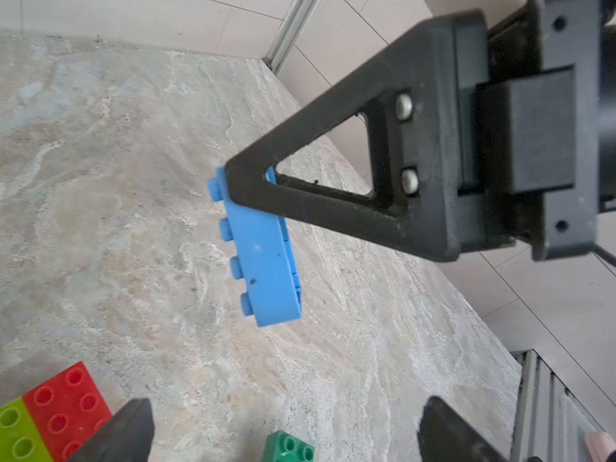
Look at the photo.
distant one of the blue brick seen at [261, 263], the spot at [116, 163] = The spot at [116, 163].
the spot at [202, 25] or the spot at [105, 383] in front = The spot at [105, 383].
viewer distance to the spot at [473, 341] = 0.514 m.
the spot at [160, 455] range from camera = 0.220 m.
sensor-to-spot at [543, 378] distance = 0.553 m.
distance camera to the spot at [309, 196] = 0.121 m.
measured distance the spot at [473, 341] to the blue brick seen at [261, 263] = 0.476 m.
